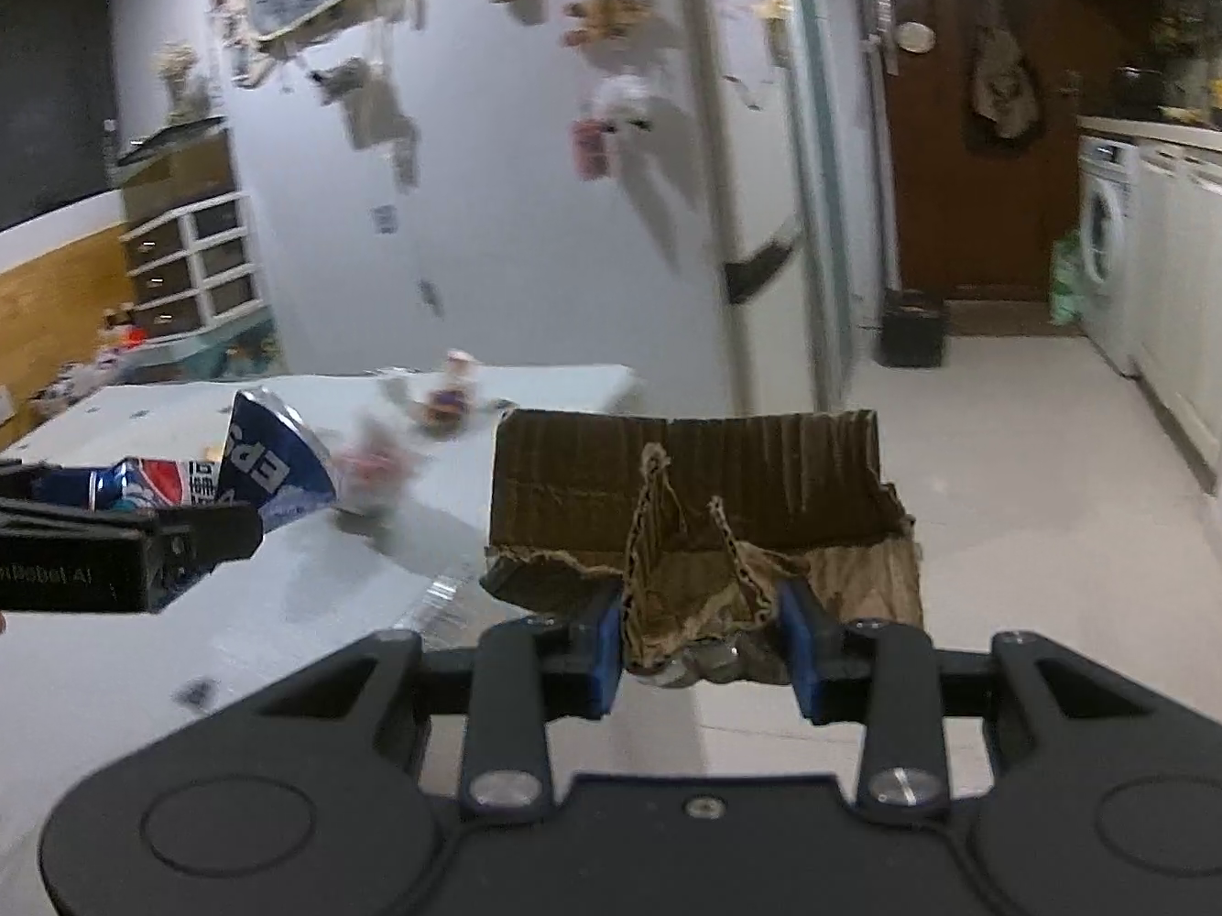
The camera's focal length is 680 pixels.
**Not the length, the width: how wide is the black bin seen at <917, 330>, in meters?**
Probably around 0.256 meters.

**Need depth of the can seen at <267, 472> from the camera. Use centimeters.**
I'd estimate 18.8 centimeters.

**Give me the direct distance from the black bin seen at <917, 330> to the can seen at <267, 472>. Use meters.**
I'd say 2.387 meters.

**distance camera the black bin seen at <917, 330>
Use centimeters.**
Looks like 237.6 centimeters.

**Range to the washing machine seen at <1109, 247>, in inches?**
Estimated at 80.8 inches.

